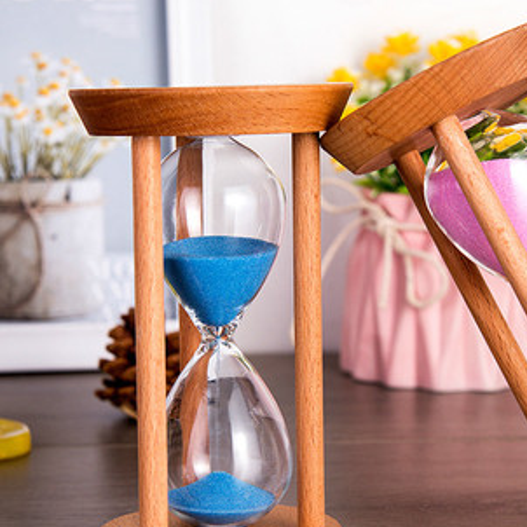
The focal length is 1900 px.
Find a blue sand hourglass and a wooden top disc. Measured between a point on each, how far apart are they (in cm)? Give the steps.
Blue sand hourglass: at (215, 302), depth ≈ 52.1 cm
Wooden top disc: at (210, 109), depth ≈ 50.8 cm
Offset across the image ≈ 5.2 cm
Depth offset = 52.1 − 50.8 = 1.3 cm
Straight-line distance = √(offset across the image² + depth offset²) = √(5.2² + 1.3²) = 5.4 cm
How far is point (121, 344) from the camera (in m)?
0.745
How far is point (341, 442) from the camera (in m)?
0.710
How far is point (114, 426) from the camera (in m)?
0.739
